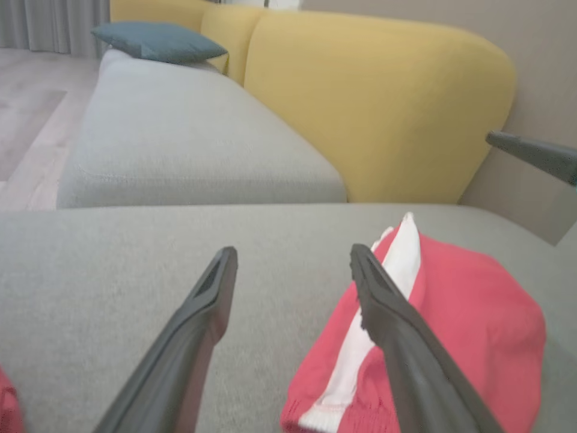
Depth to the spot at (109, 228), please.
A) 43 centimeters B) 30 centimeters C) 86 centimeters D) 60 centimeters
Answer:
B) 30 centimeters
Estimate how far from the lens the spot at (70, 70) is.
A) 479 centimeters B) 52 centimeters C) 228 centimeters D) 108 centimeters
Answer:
C) 228 centimeters
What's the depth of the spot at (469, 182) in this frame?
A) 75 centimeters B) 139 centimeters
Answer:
A) 75 centimeters
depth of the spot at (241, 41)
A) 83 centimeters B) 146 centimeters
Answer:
B) 146 centimeters
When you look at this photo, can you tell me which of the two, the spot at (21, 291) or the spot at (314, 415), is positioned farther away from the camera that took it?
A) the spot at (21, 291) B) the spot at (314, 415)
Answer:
A) the spot at (21, 291)
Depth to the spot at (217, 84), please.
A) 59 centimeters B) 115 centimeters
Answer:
B) 115 centimeters
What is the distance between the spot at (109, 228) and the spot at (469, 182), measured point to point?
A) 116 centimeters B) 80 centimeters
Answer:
B) 80 centimeters
